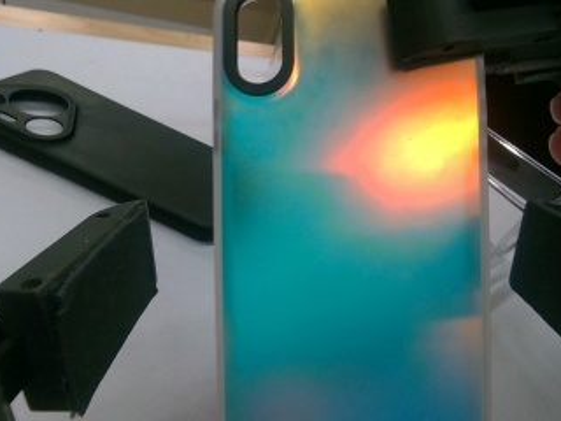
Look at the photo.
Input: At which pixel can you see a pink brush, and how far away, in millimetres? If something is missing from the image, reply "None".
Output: None
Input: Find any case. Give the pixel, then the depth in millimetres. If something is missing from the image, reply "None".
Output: 349,244, 98 mm
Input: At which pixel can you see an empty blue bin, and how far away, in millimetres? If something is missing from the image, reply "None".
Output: None
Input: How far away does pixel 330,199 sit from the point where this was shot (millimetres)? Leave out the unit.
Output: 98
